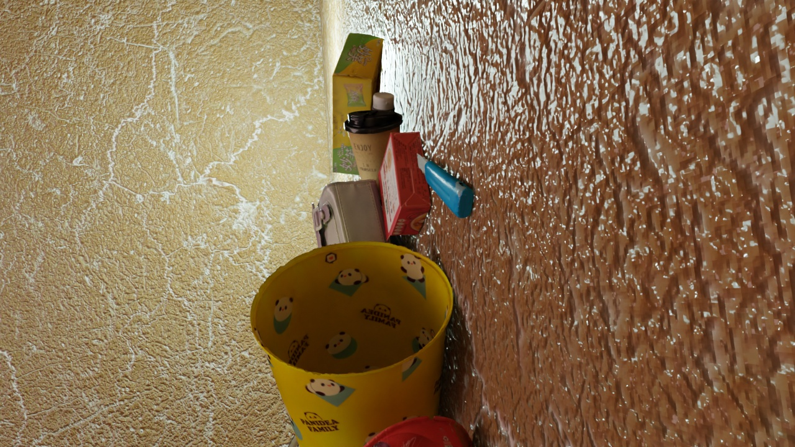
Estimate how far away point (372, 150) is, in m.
0.864
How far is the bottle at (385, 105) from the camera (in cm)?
98.9
